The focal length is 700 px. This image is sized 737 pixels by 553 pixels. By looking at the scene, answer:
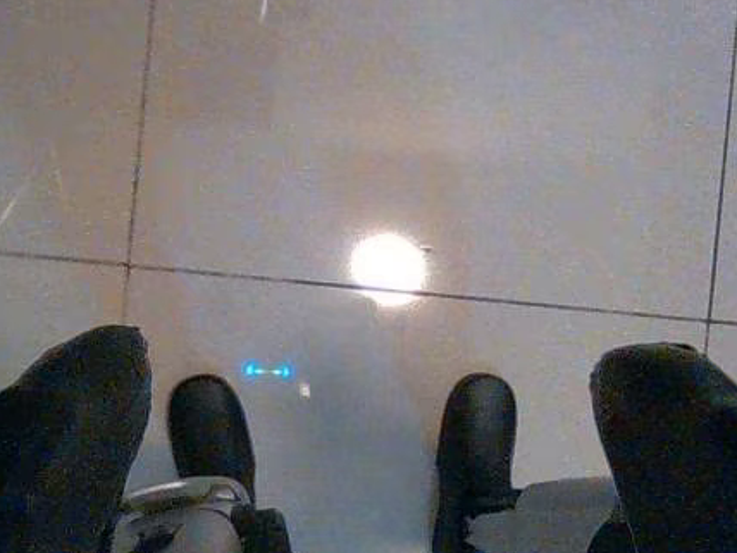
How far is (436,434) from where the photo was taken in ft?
2.096

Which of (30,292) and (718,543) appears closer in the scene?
(718,543)

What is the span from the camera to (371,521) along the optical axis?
637 mm

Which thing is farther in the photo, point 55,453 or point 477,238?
point 477,238

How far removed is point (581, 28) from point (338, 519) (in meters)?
0.495

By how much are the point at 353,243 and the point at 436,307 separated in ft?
0.307

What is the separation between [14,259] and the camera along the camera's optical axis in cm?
59.1

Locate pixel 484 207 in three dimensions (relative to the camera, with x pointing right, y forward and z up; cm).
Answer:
(10.3, 64.3, 6.1)

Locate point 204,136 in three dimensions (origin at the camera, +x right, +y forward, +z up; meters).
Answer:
(-0.144, 0.610, 0.122)

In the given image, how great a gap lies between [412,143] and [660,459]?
0.567 m

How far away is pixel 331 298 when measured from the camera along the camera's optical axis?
62.5 centimetres

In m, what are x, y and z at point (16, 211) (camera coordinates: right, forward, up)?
(-0.306, 0.590, 0.057)

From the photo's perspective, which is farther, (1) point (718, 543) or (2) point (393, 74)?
(2) point (393, 74)

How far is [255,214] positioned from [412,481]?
280mm

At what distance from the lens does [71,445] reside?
70 mm

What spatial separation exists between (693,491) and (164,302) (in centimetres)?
57.3

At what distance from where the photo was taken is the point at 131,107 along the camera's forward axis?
0.601 metres

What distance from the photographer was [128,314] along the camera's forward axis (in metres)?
0.605

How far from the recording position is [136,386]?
9.4 cm

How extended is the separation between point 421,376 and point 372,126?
0.227m

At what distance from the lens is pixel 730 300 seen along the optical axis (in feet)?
2.227
